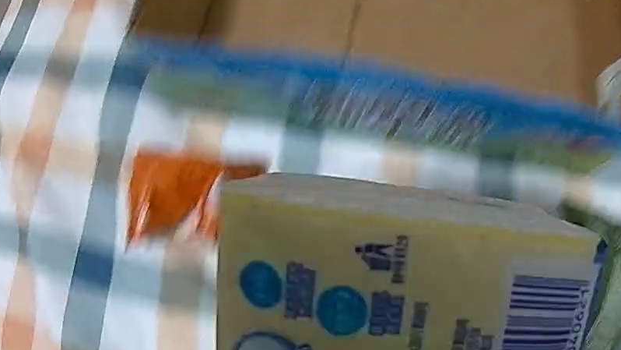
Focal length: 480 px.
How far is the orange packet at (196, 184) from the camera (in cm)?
32.0
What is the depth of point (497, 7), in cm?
37.9
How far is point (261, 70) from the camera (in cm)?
26.0
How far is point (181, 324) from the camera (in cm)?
28.6
